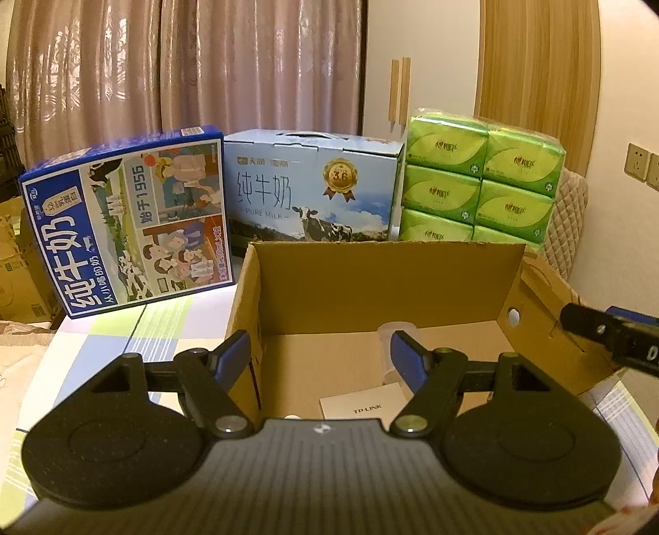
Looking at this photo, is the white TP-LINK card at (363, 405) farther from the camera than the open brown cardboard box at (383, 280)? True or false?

False.

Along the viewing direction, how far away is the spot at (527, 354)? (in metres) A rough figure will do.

0.31 metres.

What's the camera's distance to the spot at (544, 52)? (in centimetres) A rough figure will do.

45 centimetres.

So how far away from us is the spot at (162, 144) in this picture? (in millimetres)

303 millimetres.

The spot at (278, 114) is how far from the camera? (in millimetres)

1193 millimetres.

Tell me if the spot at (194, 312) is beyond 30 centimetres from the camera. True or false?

True.

